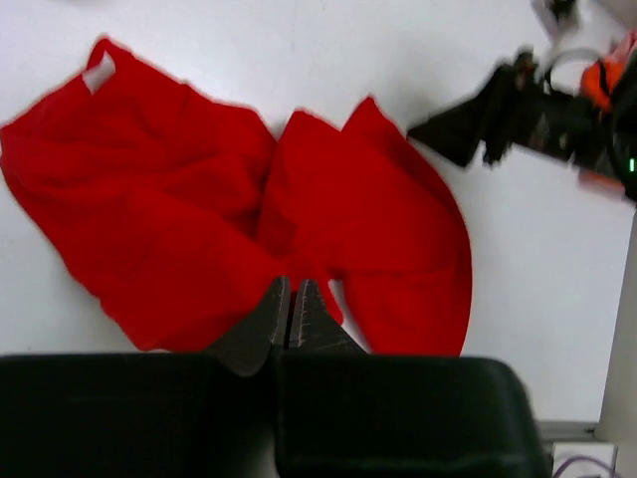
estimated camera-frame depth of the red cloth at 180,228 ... 32.8 centimetres
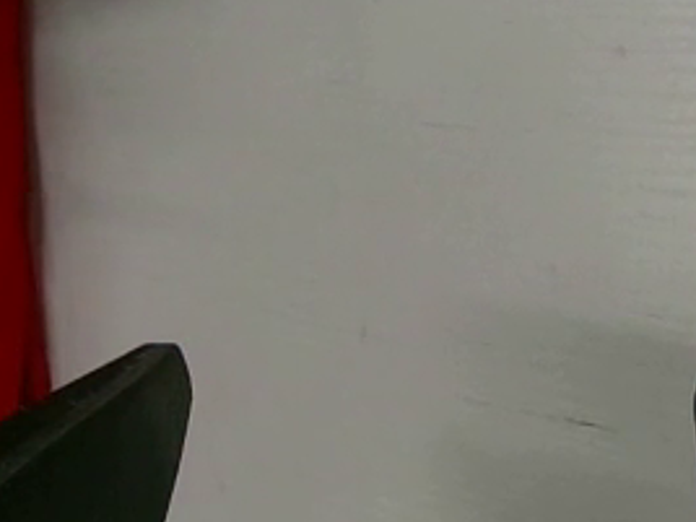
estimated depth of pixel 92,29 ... 31.9 centimetres
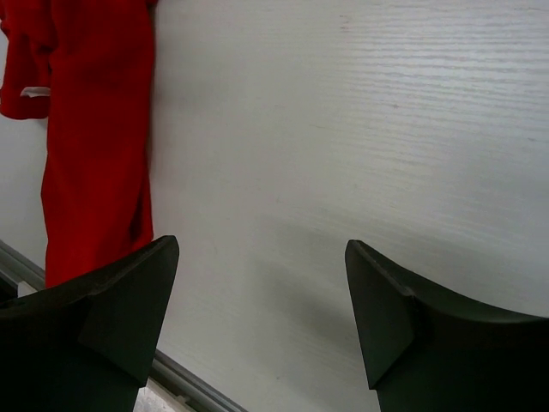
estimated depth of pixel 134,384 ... 10.9 centimetres
